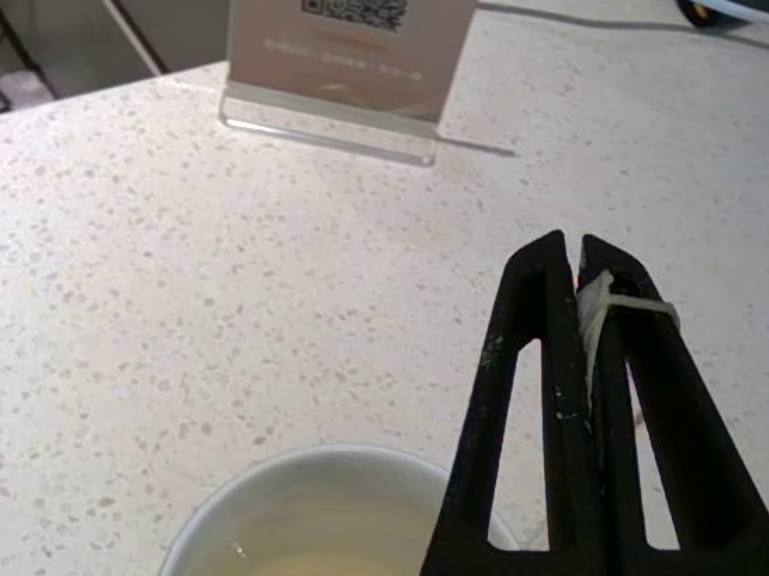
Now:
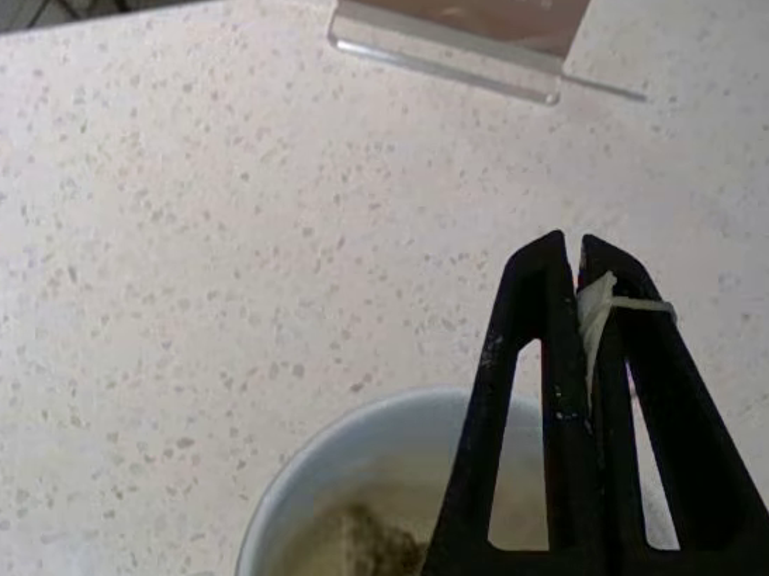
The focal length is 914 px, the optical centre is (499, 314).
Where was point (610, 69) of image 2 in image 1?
[481, 129]
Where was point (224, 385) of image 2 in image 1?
[138, 447]
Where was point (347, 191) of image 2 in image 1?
[243, 261]
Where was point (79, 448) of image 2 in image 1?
[9, 515]
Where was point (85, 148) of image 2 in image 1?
out of view
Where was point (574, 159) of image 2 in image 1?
[450, 215]
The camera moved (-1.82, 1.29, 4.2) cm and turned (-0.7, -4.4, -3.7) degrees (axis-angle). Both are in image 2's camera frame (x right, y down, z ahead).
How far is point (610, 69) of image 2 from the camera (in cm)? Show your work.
In image 1: (481, 129)
Lens distortion: small
Corrected for the turn = (481, 129) rotated by (0.7, 4.4, 3.7) degrees = (564, 118)
Shift in y = 118 - 69 = 49 px
Pixels from centre = 118 - 314 = -196 px
Depth = (focal length · move down - pixels from centre · move ahead) / shift = (914 · 1.29 - (-196) · 4.2) / 49 = (1179.06 - (-823.2)) / 49 = 2002.26 / 49 = 40.9 cm
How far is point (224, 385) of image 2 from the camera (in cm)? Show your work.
In image 1: (138, 447)
Lens distortion: small
Corrected for the turn = (138, 447) rotated by (0.7, 4.4, 3.7) degrees = (210, 412)
Shift in y = 412 - 385 = 27 px
Pixels from centre = 412 - 314 = 98 px
Depth = (focal length · move down - pixels from centre · move ahead) / shift = (914 · 1.29 - 98 · 4.2) / 27 = (1179.06 - 411.6) / 27 = 767.46 / 27 = 28.4 cm
